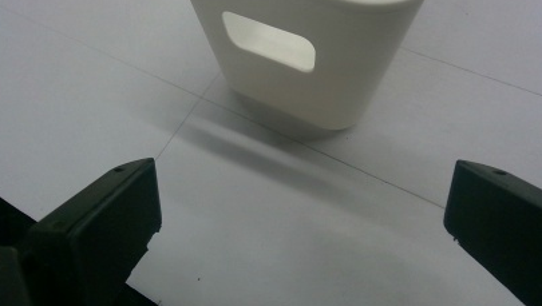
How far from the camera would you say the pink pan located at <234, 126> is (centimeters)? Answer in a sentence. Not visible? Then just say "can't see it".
can't see it
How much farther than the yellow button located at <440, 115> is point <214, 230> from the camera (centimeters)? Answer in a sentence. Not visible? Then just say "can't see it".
can't see it
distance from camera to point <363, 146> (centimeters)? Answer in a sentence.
That's 16.9 cm.
